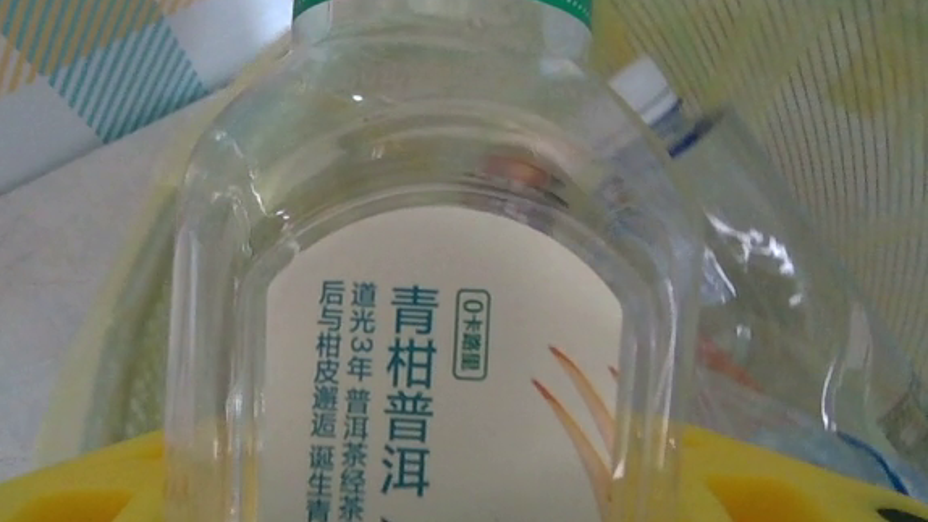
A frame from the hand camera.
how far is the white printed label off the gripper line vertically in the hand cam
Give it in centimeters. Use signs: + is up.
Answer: 3.4
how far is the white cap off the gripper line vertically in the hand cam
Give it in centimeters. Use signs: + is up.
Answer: 2.1
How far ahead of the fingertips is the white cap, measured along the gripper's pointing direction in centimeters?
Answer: 12.5
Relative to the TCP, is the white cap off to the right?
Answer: yes
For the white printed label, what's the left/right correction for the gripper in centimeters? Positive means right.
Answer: 0.3
